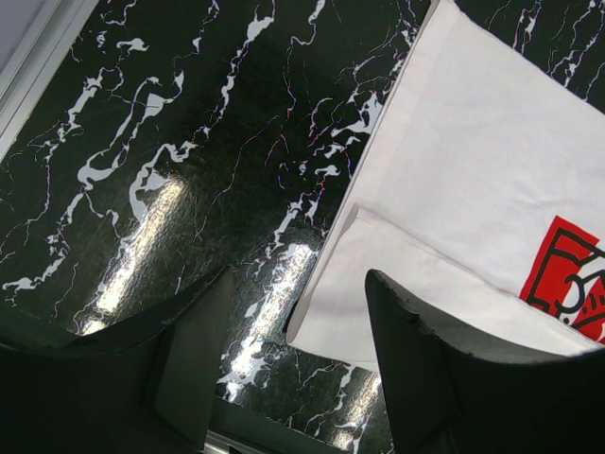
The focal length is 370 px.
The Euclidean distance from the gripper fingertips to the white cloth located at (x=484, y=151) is 29.8 cm.
